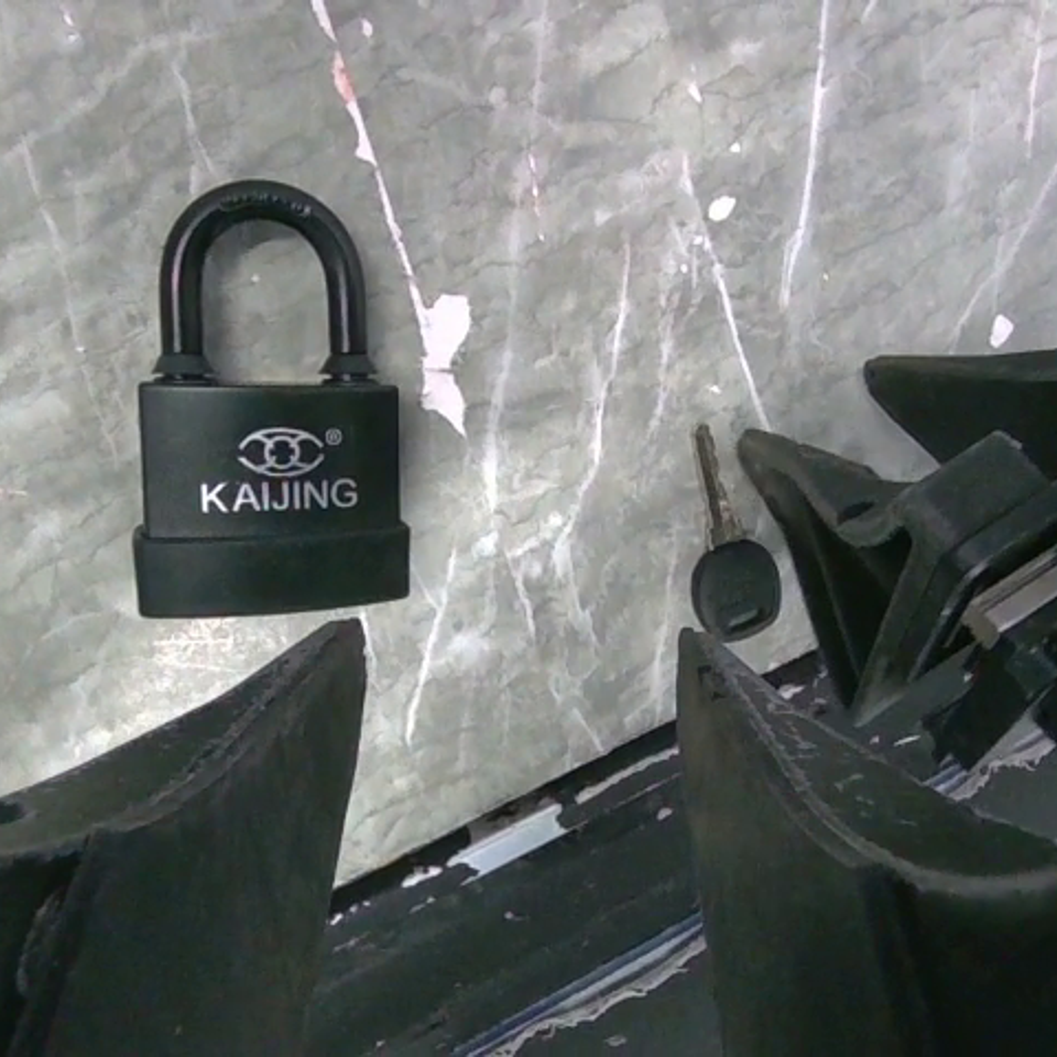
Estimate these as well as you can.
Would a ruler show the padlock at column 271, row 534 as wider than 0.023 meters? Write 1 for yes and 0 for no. 1
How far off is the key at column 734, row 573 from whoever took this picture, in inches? It's 10.6 inches away.
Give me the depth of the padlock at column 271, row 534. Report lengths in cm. Estimated at 19.6 centimeters.
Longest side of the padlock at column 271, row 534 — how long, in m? It comes to about 0.088 meters.
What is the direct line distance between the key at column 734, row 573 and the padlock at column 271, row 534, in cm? Somewhere around 13.2 centimeters.
